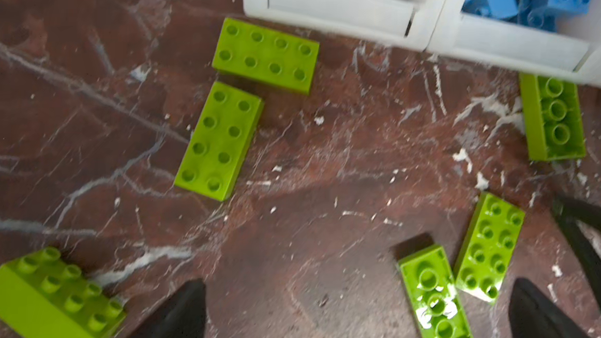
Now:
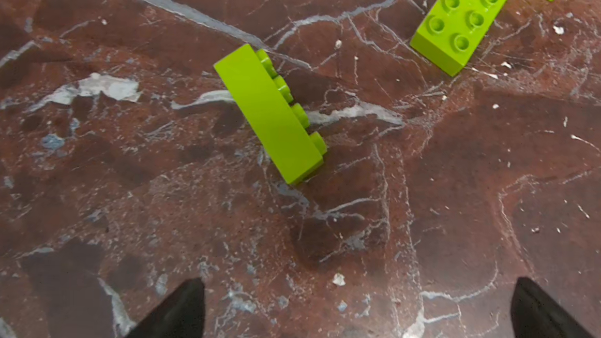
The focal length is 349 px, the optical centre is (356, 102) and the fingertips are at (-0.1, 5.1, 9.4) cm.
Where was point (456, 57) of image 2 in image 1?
[214, 195]
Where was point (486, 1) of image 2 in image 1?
[230, 136]
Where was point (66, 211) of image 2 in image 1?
out of view
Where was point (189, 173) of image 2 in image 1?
out of view
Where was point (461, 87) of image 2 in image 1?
[239, 203]
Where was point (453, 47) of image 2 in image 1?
[209, 188]
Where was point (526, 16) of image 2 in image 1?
[288, 116]
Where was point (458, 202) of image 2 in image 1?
[253, 304]
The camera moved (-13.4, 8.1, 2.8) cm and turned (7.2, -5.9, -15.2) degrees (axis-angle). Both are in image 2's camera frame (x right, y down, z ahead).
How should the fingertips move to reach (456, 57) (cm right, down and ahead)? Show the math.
In image 1: (214, 195)
Lens distortion: small
With the camera's turn undone = (214, 195) rotated by (-7.2, 5.9, 15.2) degrees = (225, 202)
Shift in x = 225 − 456 = -231 px
Pixels from centre = 225 − 356 = -131 px
Depth = (focal length × move right − pixels from centre × move ahead) / shift = (349 × (-13.4) − (-131) × 2.8) / (-231) = (-4676.6 − (-366.8)) / (-231) = -4309.8 / (-231) = 18.7 cm
Right of the camera ≈ 5.4 cm
Down from the camera ≈ -2.2 cm
Offset = (right, down, depth) − fingertips = (5.4, -2.2, 18.7) − (-0.1, 5.1, 9.4) = (5.5, -7.3, 9.3) cm
If I closed now, would that point be between the fingertips? no
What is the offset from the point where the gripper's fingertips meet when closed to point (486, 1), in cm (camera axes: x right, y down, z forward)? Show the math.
In image 1: (230, 136)
Lens distortion: small
With the camera's turn undone = (230, 136) rotated by (-7.2, 5.9, 15.2) degrees = (257, 149)
Shift in x = 257 − 486 = -229 px
Pixels from centre = 257 − 356 = -99 px
Depth = (focal length × move right − pixels from centre × move ahead) / shift = (349 × (-13.4) − (-99) × 2.8) / (-229) = (-4676.6 − (-277.2)) / (-229) = -4399.4 / (-229) = 19.2 cm
Right of the camera ≈ 7.2 cm
Down from the camera ≈ -5.2 cm
Offset = (right, down, depth) − fingertips = (7.2, -5.2, 19.2) − (-0.1, 5.1, 9.4) = (7.3, -10.3, 9.8) cm
If I closed now, would that point be between the fingertips? no
